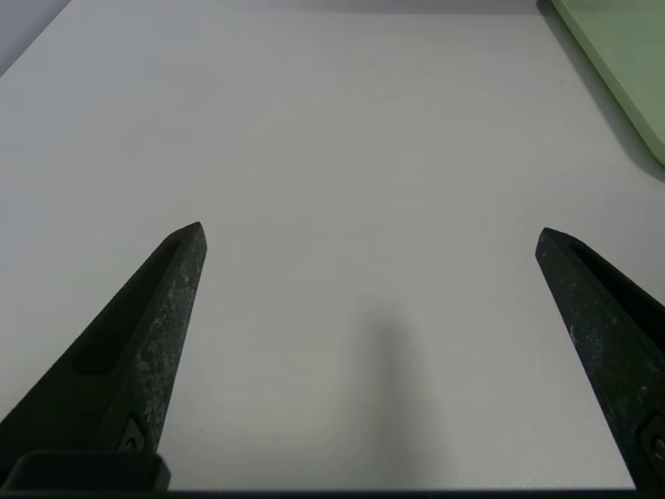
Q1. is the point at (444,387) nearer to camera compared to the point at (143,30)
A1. Yes

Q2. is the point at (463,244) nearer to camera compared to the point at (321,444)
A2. No

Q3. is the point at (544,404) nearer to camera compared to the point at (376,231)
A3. Yes

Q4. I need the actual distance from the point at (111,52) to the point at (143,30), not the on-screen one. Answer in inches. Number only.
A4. 1.5

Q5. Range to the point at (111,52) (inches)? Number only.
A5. 13.3

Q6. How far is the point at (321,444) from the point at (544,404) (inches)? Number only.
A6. 3.3

